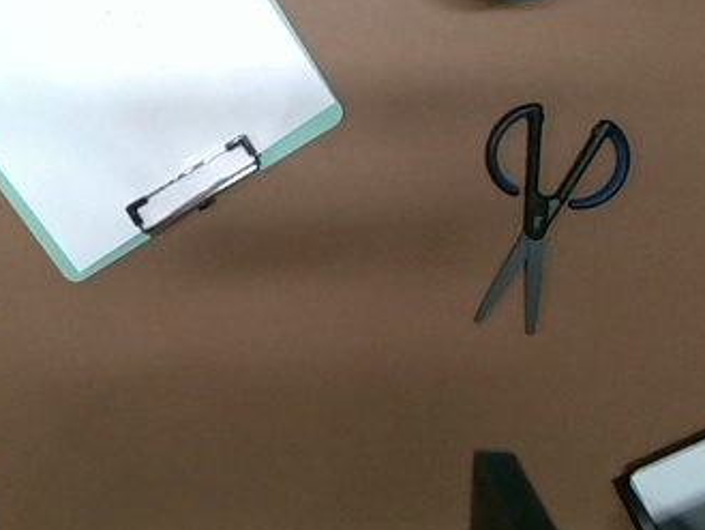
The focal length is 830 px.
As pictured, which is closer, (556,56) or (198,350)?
(556,56)

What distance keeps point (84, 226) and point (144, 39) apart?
0.13m

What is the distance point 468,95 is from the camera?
1.794 feet

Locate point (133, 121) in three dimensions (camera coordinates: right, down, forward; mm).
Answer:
(-143, -94, 528)

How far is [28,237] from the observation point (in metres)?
0.55

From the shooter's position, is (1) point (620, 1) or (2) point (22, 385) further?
(2) point (22, 385)

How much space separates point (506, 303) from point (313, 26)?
0.24 m

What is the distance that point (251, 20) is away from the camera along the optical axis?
51.4cm

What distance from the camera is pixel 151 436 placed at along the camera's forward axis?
613mm

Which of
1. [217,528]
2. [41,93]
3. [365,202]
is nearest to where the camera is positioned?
[41,93]

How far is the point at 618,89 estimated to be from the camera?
0.56 meters

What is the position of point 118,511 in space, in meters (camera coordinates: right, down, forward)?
(-0.176, 0.183, 0.632)

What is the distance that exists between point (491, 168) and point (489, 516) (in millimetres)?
440

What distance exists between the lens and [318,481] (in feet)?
2.10

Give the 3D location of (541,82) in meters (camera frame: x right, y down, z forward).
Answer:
(0.124, -0.121, 0.549)

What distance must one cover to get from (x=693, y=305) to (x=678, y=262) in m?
0.04

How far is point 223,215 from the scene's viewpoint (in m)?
0.56

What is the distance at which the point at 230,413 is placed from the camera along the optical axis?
612 millimetres

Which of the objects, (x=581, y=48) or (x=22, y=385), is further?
(x=22, y=385)

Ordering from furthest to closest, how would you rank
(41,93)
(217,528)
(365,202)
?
(217,528)
(365,202)
(41,93)

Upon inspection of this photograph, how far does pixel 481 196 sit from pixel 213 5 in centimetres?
22.0

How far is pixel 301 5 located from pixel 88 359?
0.944 feet

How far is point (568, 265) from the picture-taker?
23.46 inches
